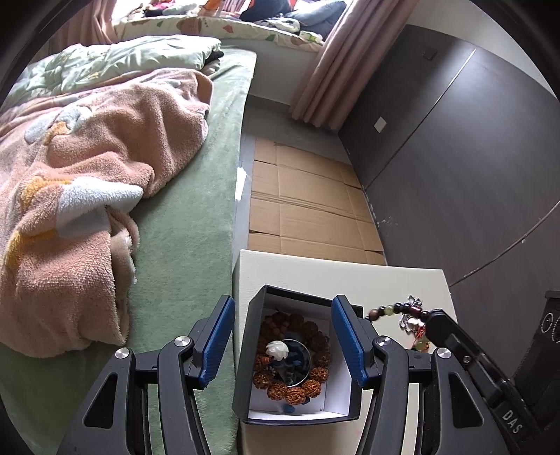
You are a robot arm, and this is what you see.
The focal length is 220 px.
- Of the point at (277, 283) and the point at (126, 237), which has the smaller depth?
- The point at (126, 237).
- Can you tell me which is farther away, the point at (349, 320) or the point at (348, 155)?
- The point at (348, 155).
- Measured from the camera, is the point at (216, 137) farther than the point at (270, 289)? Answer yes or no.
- Yes.
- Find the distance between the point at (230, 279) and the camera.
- 23.0 cm.
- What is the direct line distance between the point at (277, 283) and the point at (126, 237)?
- 16.8 cm.
